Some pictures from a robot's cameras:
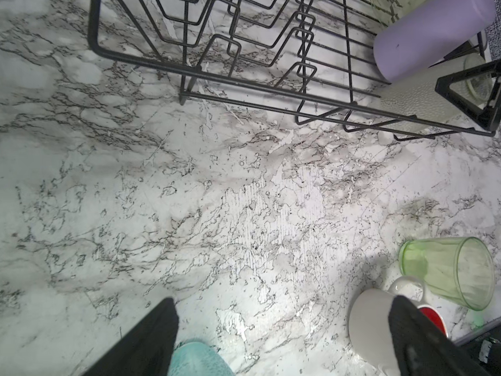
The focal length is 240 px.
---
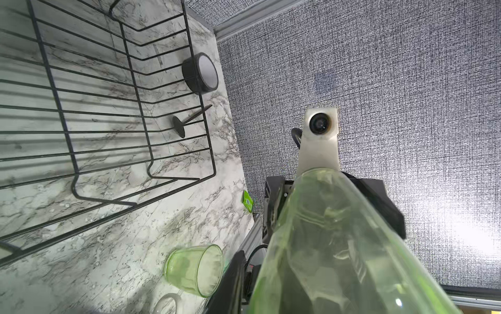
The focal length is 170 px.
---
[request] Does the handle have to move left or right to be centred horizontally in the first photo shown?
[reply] left
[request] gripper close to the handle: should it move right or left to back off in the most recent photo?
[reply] right
